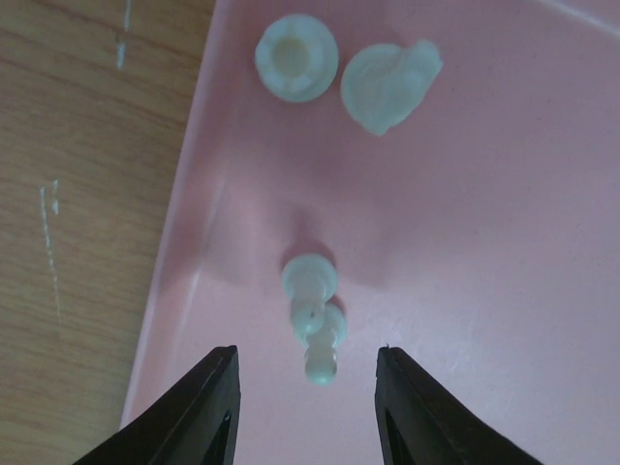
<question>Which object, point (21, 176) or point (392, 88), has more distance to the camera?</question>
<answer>Point (21, 176) is further.</answer>
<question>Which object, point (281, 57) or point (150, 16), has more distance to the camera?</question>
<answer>Point (150, 16) is further.</answer>
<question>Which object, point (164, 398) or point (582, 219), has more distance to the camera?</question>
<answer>Point (582, 219) is further.</answer>
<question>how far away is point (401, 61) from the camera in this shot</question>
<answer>It's 2.4 in away.</answer>
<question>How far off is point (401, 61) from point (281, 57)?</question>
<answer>Close to 0.8 in.</answer>
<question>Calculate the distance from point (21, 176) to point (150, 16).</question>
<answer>Approximately 2.3 in.</answer>
